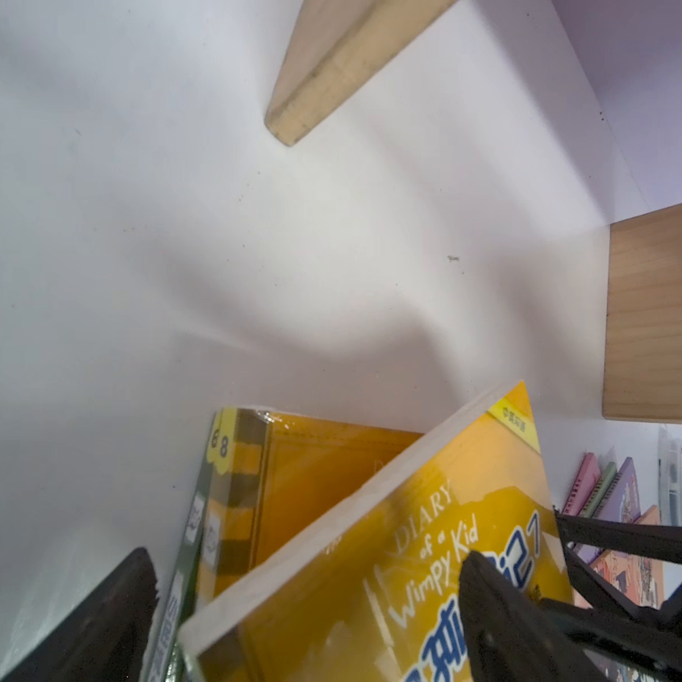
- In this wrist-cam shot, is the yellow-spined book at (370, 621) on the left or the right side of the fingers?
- Right.
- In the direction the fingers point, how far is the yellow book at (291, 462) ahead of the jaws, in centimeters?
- About 3.0 cm.
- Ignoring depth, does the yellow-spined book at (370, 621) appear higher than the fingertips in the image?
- No.
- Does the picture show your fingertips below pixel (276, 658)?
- No.
